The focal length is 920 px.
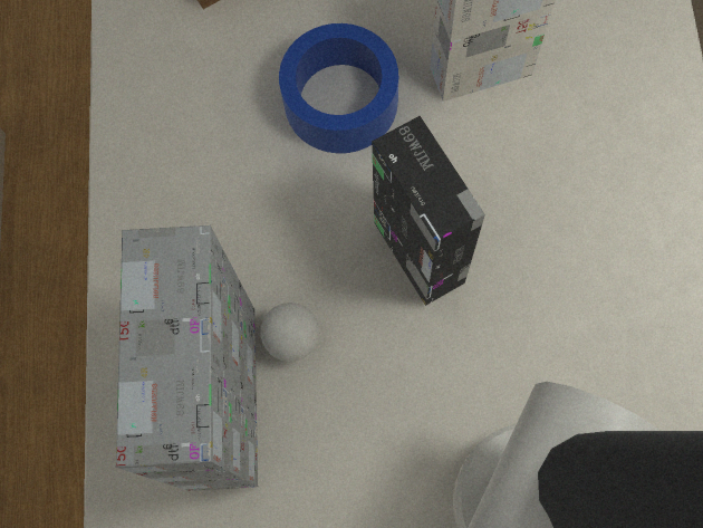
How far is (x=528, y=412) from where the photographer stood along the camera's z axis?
1.901 ft

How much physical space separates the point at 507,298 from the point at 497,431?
4.86 inches

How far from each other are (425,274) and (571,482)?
0.260 m

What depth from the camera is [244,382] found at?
714 mm

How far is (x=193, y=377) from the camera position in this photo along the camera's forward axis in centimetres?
56.7

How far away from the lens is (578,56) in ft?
2.836

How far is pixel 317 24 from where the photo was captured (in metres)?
0.884

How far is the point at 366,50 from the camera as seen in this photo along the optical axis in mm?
828

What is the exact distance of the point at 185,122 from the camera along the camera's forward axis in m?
0.857

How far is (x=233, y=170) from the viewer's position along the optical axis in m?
0.841

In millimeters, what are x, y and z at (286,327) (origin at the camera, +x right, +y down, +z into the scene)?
(-52, 51, 745)

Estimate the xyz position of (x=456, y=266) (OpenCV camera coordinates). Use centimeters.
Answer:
(8.3, 0.2, 72.9)

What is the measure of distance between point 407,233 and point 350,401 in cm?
15.9

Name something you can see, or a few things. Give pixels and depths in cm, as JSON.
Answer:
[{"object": "box", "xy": [424, 210], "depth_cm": 64.0}]
